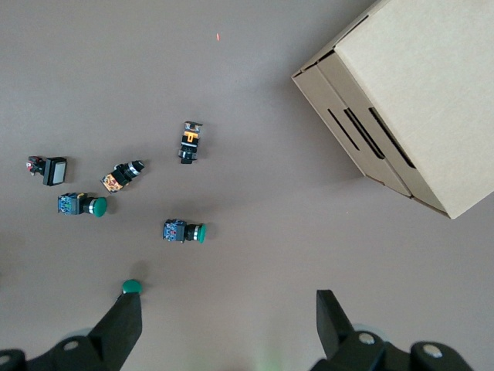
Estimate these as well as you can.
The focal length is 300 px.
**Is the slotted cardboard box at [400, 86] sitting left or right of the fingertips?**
Right for the slotted cardboard box at [400, 86].

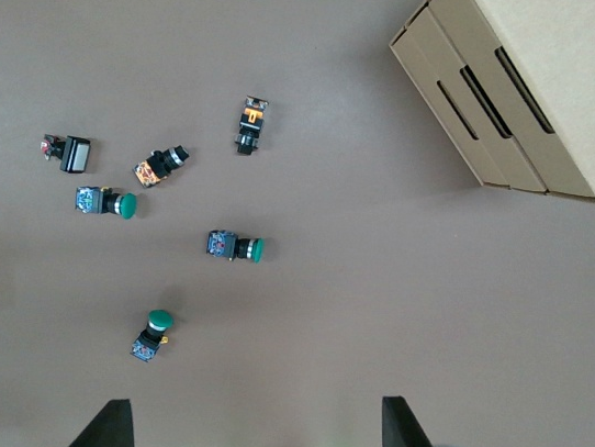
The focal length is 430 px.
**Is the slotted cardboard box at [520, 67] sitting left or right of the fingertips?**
Right for the slotted cardboard box at [520, 67].

